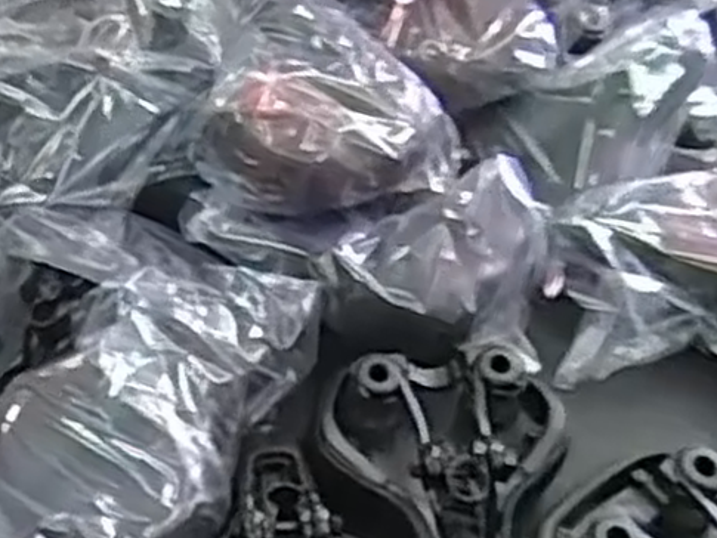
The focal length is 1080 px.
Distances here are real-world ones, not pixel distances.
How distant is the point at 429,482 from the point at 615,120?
0.393 metres

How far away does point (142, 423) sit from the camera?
74.2 centimetres

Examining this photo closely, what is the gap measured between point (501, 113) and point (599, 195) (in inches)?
5.57

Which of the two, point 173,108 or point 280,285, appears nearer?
point 280,285

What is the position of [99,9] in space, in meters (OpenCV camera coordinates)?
(-0.236, -0.236, 0.952)

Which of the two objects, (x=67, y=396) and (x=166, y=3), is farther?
(x=166, y=3)

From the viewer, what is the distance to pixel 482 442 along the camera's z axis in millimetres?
759

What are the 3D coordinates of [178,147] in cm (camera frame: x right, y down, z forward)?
(-15.8, -10.7, 93.5)

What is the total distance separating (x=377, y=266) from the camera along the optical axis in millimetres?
868

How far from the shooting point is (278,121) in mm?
855

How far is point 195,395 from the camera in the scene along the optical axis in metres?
0.767

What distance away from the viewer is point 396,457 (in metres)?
0.816

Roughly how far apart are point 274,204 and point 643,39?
0.389 m

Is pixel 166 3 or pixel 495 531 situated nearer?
pixel 495 531

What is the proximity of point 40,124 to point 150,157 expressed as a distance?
0.377ft

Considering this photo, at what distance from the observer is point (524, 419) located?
2.716 ft

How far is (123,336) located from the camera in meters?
0.784

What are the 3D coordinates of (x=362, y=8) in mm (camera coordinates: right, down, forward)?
(4, -246, 1006)

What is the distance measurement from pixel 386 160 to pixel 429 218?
2.28 inches

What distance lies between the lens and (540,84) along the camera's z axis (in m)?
1.020

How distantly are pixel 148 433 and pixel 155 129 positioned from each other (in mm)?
306
